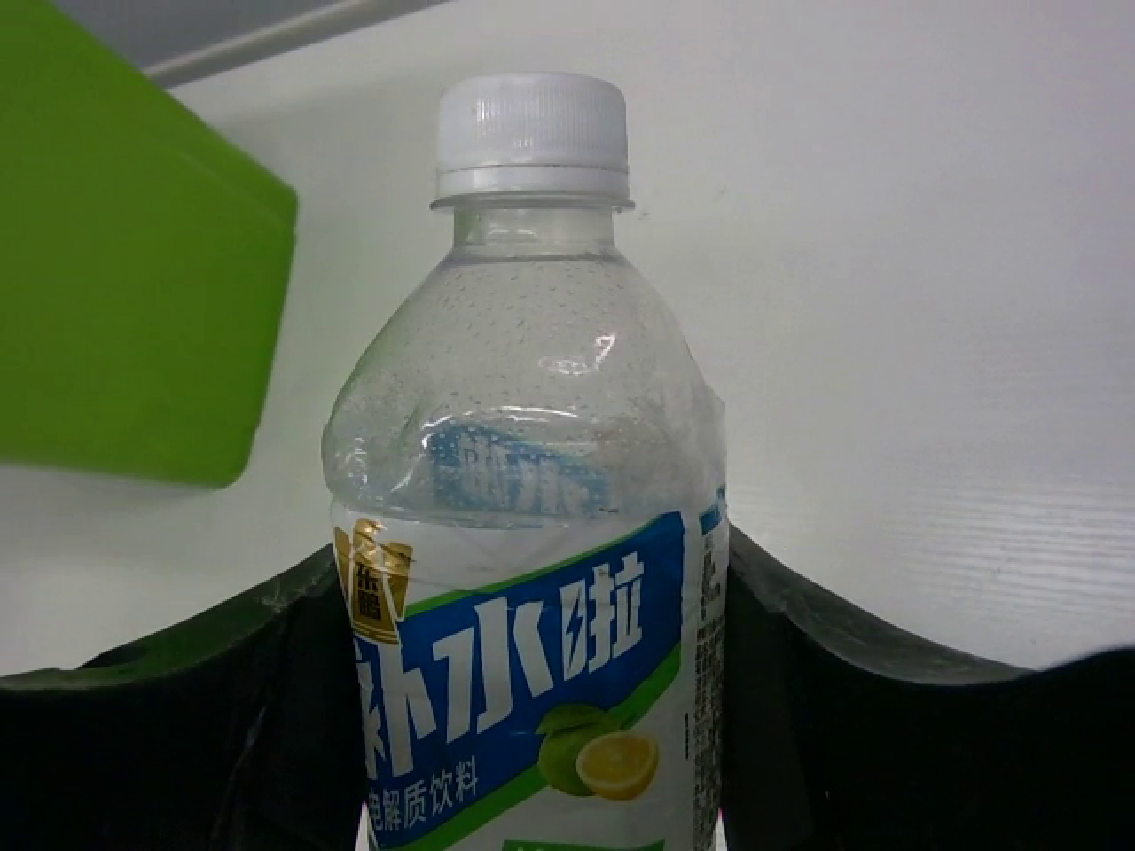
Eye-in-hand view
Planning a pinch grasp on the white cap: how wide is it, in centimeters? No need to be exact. roughly 2 cm
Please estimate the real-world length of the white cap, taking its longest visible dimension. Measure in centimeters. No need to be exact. roughly 3 cm
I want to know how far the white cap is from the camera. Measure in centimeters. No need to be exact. roughly 10 cm
